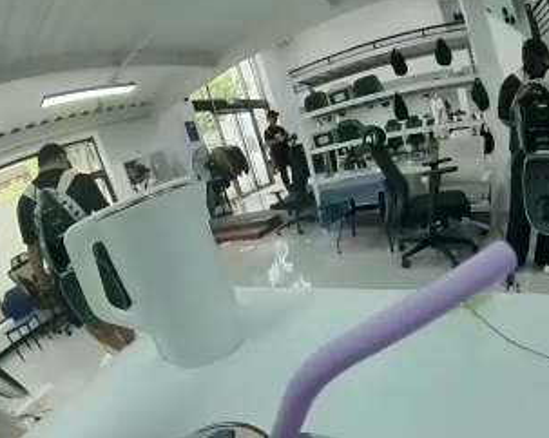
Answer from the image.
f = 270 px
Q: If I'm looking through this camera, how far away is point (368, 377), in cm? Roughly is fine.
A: ~24 centimetres
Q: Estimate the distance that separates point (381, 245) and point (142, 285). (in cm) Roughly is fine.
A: ~252 centimetres
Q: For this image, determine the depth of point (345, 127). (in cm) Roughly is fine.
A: ~307 centimetres
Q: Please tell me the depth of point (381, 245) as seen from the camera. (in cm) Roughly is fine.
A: ~254 centimetres
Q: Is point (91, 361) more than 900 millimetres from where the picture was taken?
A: yes
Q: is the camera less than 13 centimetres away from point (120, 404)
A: no
